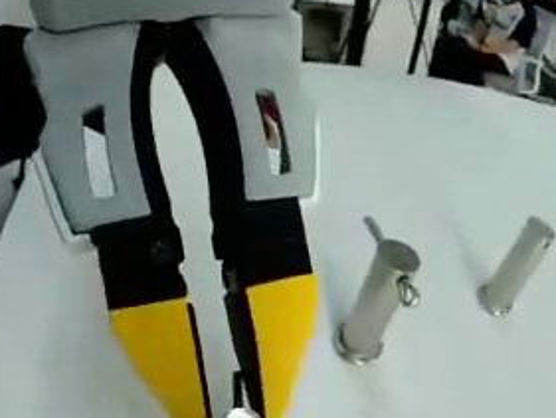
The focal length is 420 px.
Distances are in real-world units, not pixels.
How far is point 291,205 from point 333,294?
0.127 m

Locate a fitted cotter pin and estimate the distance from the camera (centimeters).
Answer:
(410, 298), 15.8 centimeters

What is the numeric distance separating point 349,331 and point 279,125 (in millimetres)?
113

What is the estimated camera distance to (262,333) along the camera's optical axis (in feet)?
0.355

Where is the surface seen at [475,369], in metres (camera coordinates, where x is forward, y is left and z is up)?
(0.202, -0.112, -0.082)

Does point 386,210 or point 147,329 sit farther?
point 386,210

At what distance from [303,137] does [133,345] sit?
75mm

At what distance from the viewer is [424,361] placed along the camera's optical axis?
0.664 ft

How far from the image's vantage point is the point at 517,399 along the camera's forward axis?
188 millimetres

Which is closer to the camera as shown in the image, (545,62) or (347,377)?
(347,377)

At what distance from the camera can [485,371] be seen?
0.661 feet

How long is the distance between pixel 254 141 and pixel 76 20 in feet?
0.199

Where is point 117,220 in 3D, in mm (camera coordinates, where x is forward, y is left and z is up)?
(100, 40, -2)

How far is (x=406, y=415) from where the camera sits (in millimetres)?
176

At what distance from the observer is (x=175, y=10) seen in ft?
0.355

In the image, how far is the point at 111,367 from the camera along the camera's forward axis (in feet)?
0.575

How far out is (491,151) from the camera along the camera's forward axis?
428 mm

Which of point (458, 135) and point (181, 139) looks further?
point (458, 135)
